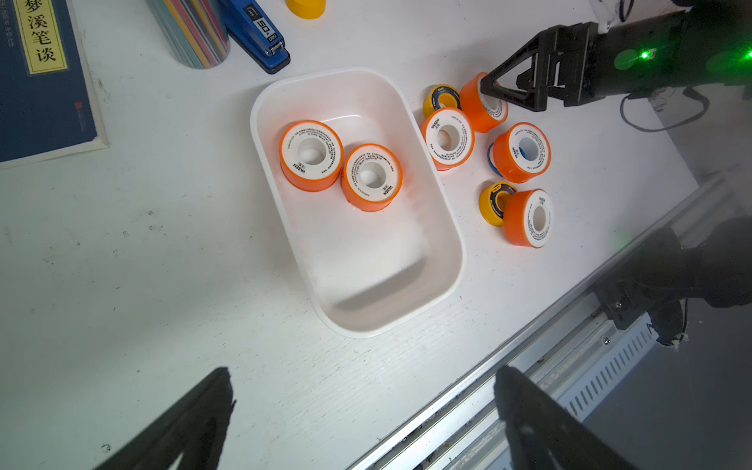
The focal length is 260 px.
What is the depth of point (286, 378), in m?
0.27
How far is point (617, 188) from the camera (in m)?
0.44
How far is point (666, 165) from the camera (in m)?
0.48
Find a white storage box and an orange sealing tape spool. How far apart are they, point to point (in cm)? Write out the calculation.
White storage box: pixel (380, 263), depth ≈ 31.1 cm
Orange sealing tape spool: pixel (311, 150), depth ≈ 30.0 cm
Gap across the image ≈ 14.4 cm
Depth gap = 31.1 − 30.0 = 1.1 cm
Distance = √(gap across the image² + depth gap²) = √(14.4² + 1.1²) = 14.4 cm
